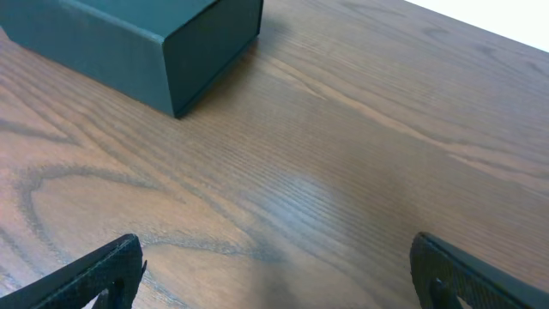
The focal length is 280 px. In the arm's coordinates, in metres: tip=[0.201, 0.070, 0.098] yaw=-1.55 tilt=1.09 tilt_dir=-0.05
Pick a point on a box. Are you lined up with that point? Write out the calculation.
Box: pixel (155, 47)
Spot straight below the gripper: below the picture
Gap right in the picture ≈ -0.084 m
Gap up in the picture ≈ 0.156 m
Picture right, in the arm's axes = (cos(yaw), sin(yaw)) = (cos(-1.55), sin(-1.55)) = (0.021, -1.000)
Picture up, in the arm's axes = (-sin(yaw), cos(yaw)) = (1.000, 0.021)
Move = gap right × picture right + gap up × picture up = -0.084 × (0.021, -1.000) + 0.156 × (1.000, 0.021) = (0.154, 0.087) m
Goal = tip + move = (0.201, 0.070) + (0.154, 0.087) = (0.355, 0.157) m
Distance to move = √(0.154² + 0.087²) = 0.177 m
Lined up (within 0.02 m)? 0.177 ≥ 0.02, so no
